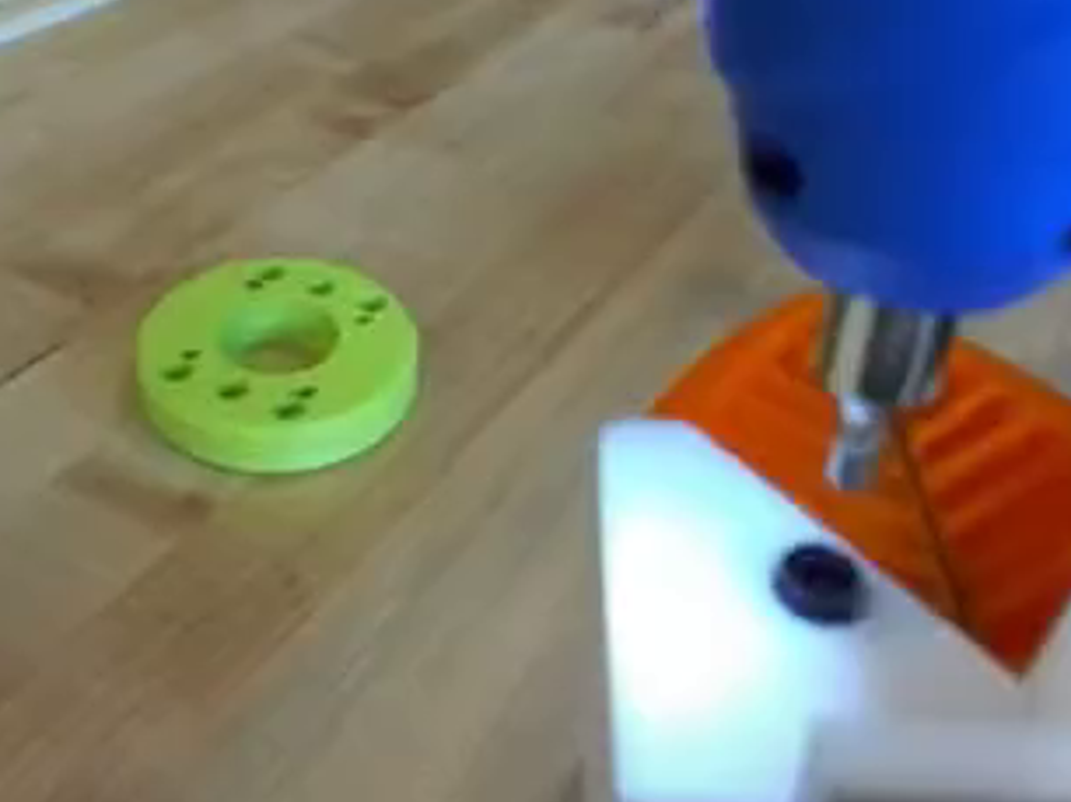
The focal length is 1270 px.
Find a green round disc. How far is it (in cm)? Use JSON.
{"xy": [274, 337], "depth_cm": 42.2}
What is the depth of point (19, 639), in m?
0.332
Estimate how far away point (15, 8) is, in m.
0.595
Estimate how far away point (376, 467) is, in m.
0.394
